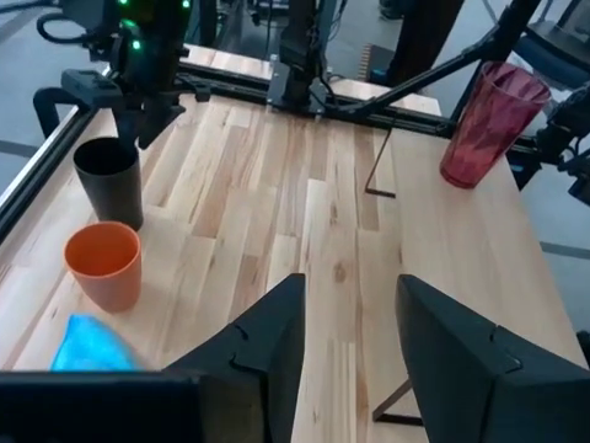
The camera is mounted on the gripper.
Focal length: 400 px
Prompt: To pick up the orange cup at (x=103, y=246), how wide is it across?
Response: 76 mm

